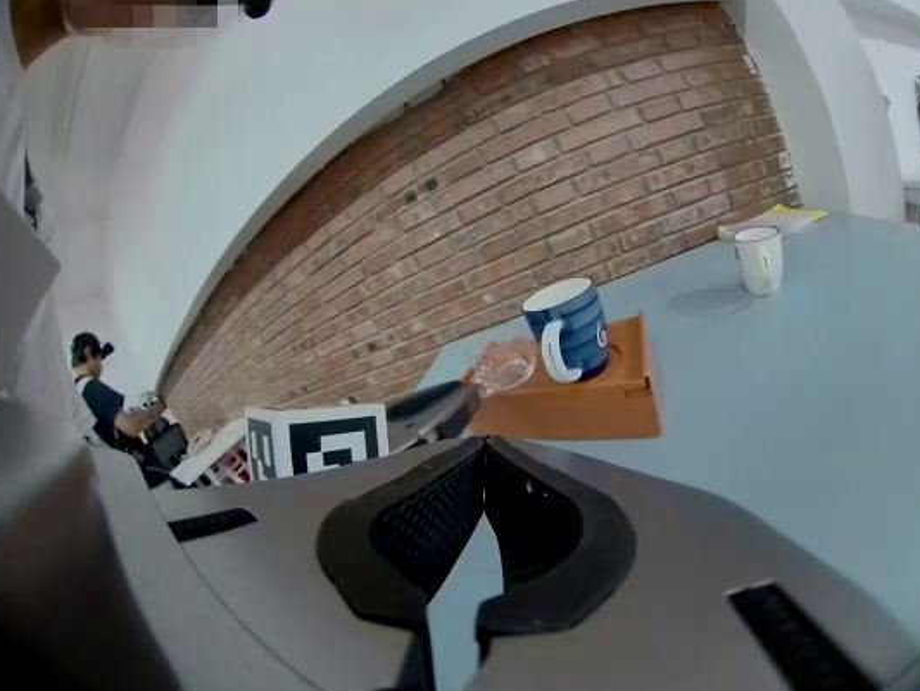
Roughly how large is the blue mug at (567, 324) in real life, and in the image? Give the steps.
Physical size ≈ 10.4 cm
Edges: (554, 284), (586, 379)
Size in pixels = √((586 − 554)² + (379 − 284)²) = 100 px
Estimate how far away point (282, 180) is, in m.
0.581
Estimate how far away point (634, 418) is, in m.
0.225
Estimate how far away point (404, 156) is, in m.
0.641
